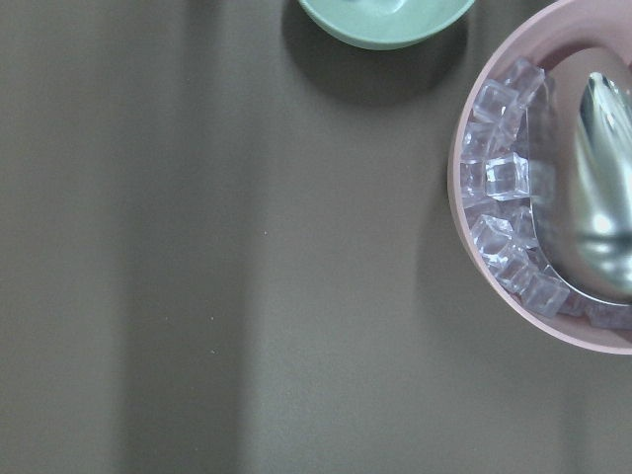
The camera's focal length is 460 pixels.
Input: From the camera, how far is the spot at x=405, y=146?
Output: The distance between the lens and the spot at x=405, y=146 is 33.5cm.
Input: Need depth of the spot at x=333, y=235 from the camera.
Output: Measured from the camera, the spot at x=333, y=235 is 33.7cm away.
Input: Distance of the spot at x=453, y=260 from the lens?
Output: The distance between the lens and the spot at x=453, y=260 is 33.8cm.
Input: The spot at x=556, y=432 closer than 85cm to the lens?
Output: yes
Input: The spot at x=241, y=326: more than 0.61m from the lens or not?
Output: no
